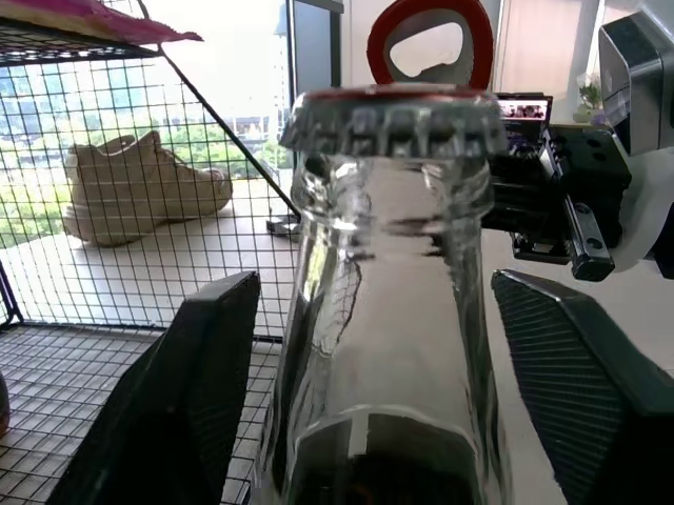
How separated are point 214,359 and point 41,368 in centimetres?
29.0

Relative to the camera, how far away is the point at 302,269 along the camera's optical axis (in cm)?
7.5

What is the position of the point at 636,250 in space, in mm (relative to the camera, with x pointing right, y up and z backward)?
(114, 1, -158)

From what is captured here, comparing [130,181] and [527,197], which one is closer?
[527,197]

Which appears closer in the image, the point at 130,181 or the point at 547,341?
the point at 547,341

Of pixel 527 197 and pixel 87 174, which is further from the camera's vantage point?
pixel 87 174

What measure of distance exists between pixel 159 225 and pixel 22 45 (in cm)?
39.4

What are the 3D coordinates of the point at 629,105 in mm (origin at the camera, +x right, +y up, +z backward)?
(94, 48, -134)

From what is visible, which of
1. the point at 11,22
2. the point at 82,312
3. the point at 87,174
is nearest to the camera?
the point at 11,22

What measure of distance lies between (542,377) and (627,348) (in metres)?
0.018

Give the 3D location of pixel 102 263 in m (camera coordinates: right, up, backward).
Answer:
(-0.263, -0.010, -0.459)

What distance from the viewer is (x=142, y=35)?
213 millimetres

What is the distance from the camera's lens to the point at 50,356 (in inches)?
11.74

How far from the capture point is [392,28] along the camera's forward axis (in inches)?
4.89

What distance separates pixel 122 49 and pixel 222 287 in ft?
0.693

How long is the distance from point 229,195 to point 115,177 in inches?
7.84

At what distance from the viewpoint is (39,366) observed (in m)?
0.286

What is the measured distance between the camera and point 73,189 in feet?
1.570

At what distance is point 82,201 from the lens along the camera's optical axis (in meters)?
0.483

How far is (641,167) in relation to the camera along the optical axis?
0.150 metres

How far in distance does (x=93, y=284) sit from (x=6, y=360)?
0.125m

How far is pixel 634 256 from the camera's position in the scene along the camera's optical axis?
0.522ft

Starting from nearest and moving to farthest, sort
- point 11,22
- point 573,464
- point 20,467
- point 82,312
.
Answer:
point 573,464
point 11,22
point 20,467
point 82,312
